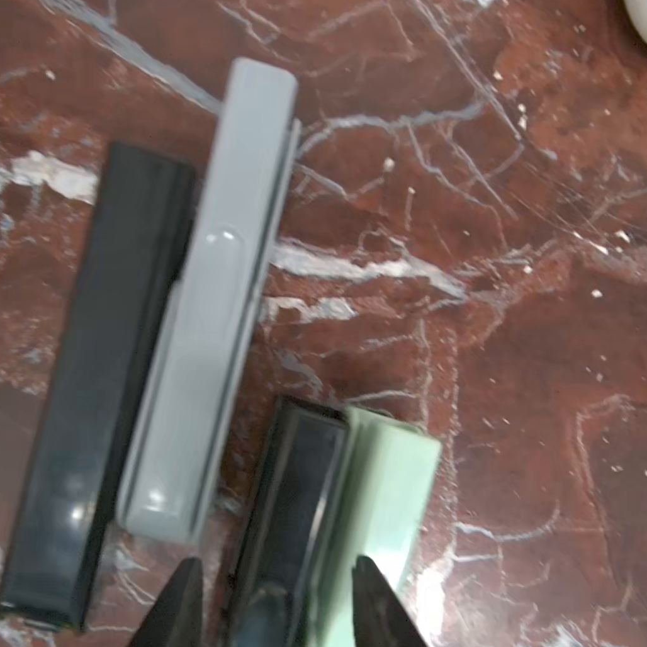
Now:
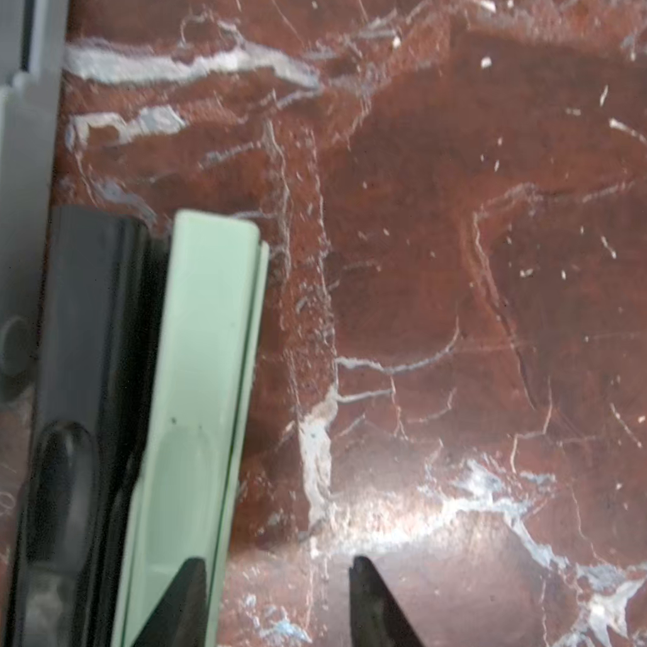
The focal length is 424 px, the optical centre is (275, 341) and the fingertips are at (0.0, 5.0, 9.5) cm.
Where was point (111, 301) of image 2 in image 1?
[325, 491]
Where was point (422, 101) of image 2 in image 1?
[544, 318]
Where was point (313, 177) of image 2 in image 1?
[451, 369]
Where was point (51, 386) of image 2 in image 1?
[264, 552]
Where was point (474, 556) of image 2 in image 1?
out of view
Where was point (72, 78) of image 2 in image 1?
[270, 267]
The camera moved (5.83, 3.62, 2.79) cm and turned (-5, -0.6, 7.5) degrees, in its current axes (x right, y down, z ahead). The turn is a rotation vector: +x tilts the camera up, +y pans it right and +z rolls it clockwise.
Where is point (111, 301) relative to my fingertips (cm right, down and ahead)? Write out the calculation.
In image 1: (325, 491)
Lens distortion: small
With the camera's turn undone = (325, 491) rotated by (5, 0.6, -7.5) degrees = (344, 443)
Disparity in x = 344 − 111 = 233 px
Pixels from centre = 344 − 275 = 69 px
Depth = (focal length × move right − pixels from centre × move ahead) ÷ disparity = (424 × 5.83 − 69 × 2.79) ÷ 233 = (2471.92 − 192.51) ÷ 233 = 2279.41 ÷ 233 = 9.8 cm
Right of the camera = (x − centre x) × depth ÷ focal length = (111 − 275) × 9.8 ÷ 424 = -3.8 cm
Down from the camera = (y − centre y) × depth ÷ focal length = (301 − 341) × 9.8 ÷ 424 = -0.9 cm
From the fingertips = (right, down, depth) − fingertips = (-3.8, -0.9, 9.8) − (0.0, 5.0, 9.5) = (-3.8, -5.9, 0.3) cm
Is that point where the fingertips would close? no
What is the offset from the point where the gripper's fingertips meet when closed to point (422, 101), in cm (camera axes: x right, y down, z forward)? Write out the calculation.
In image 1: (544, 318)
Lens distortion: small, but non-square pixels can throw off triangulation
Depth ≈ 13.9 cm
Right of the camera ≈ 4.8 cm
Down from the camera ≈ -7.4 cm
From the fingertips = (right, down, depth) − fingertips = (4.8, -7.4, 13.9) − (0.0, 5.0, 9.5) = (4.8, -12.4, 4.4) cm
Is that point where the fingertips would close? no
